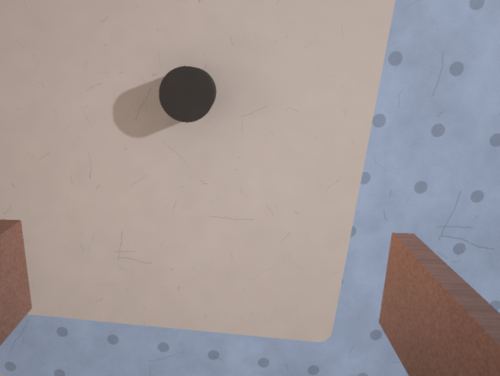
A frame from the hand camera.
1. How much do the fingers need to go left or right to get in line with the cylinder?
That's 2.4 cm to the left.
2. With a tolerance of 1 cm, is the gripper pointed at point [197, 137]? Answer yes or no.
no
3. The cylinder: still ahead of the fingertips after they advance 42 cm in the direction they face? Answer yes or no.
no
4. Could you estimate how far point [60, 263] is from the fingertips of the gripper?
27.8 cm, roughly.
